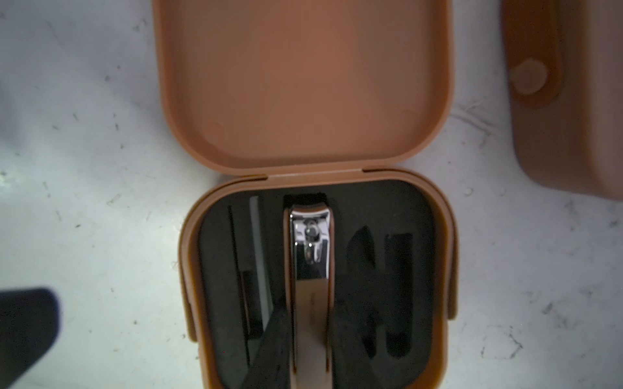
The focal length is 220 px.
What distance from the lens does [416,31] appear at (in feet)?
0.28

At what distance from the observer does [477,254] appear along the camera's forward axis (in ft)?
0.36

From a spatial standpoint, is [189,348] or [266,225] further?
[189,348]

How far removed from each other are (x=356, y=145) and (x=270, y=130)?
0.03 metres

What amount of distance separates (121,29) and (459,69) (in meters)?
0.14

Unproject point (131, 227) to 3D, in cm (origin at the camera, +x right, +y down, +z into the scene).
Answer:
(-8.1, 1.6, 10.1)

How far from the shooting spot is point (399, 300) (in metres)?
0.10

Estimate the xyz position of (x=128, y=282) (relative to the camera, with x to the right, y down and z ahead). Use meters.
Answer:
(-0.086, 0.041, 0.105)

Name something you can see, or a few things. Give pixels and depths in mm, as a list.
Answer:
- clipper [311, 262]: 79 mm

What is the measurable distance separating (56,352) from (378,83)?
0.19 meters

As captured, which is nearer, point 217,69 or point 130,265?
point 217,69

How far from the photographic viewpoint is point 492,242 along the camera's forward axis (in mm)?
109

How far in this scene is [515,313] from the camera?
4.58 inches

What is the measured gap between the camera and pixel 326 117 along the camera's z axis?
86 millimetres

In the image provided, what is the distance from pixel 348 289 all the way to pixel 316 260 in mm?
25

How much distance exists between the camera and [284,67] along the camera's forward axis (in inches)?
3.31

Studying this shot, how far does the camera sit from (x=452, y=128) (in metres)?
0.10
